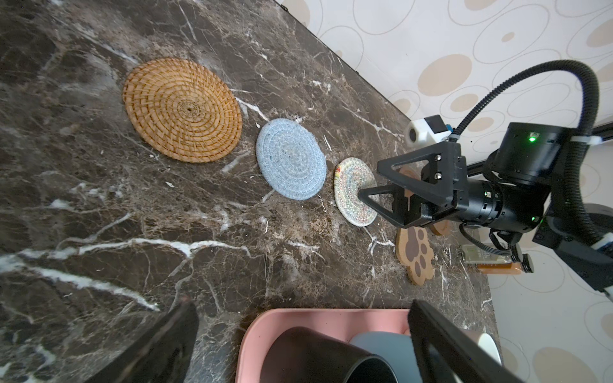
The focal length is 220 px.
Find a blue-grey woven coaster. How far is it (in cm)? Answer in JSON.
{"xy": [288, 152], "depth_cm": 28.1}
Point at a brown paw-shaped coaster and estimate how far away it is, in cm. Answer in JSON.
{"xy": [413, 250], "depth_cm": 40.8}
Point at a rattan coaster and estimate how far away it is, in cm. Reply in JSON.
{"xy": [182, 105], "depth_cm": 21.5}
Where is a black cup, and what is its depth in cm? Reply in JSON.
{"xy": [309, 356], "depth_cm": 17.7}
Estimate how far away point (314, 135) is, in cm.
32.5
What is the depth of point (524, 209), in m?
0.258
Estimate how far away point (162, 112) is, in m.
0.202
